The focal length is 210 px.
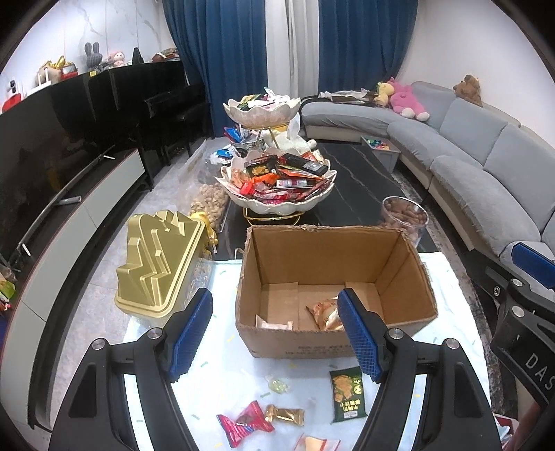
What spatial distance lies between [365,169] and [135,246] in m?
0.770

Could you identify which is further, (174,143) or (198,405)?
(174,143)

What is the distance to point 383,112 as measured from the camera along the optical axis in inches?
59.92

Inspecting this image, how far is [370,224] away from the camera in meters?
0.513

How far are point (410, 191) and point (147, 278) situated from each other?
162.4 centimetres

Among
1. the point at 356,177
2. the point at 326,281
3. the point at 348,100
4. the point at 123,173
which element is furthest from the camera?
the point at 348,100

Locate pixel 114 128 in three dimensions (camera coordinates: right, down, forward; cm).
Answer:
(-124.5, -83.1, 115.1)

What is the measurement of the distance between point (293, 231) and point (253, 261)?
0.073 metres

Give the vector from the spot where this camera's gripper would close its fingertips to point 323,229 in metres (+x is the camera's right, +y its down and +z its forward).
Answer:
(0.066, -0.043, 0.155)

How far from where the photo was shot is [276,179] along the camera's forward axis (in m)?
0.451

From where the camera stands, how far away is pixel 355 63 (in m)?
1.714

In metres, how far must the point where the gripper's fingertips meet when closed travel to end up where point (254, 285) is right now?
0.182

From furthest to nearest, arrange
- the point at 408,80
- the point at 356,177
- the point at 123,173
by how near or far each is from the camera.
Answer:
the point at 408,80, the point at 123,173, the point at 356,177

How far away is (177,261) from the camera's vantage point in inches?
11.98

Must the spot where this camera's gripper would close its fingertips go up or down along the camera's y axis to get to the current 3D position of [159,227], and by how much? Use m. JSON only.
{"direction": "up", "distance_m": 0.048}

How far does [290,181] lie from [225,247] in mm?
205

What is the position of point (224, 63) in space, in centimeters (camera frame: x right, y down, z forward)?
(-55.0, -186.6, 170.9)

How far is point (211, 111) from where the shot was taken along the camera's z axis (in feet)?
6.885

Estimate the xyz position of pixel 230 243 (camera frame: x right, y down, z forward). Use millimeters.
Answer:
(-102, 18, 485)

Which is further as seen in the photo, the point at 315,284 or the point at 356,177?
the point at 356,177

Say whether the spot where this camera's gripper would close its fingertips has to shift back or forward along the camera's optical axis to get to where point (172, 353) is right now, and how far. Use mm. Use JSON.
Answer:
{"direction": "back", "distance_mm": 67}

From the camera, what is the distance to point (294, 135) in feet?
2.270

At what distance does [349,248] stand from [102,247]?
4.573 ft

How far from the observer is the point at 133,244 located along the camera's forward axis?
25.6 cm

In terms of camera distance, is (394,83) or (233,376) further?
(394,83)

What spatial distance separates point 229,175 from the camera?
48.7 centimetres

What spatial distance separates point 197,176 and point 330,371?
19.50 inches
